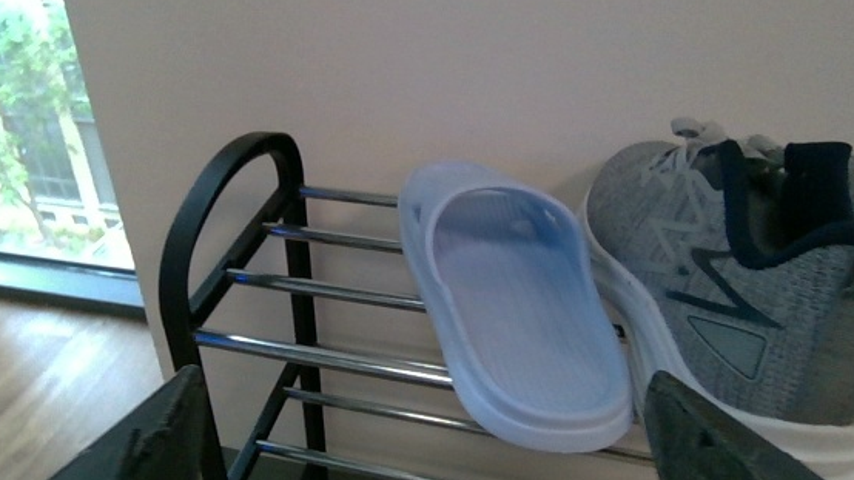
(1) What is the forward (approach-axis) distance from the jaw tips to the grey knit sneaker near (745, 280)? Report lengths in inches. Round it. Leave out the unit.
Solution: 5
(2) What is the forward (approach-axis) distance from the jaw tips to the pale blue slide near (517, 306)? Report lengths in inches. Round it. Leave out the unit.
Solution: 8
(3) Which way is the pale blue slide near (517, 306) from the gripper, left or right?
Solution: right
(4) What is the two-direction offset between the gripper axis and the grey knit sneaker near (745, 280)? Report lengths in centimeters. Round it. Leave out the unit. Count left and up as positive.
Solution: -13, -6
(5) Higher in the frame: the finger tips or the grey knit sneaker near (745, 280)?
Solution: the grey knit sneaker near (745, 280)
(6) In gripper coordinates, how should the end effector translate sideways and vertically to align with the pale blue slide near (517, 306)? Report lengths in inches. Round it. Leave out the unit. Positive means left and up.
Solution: -3, -5
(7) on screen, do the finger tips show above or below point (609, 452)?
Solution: above
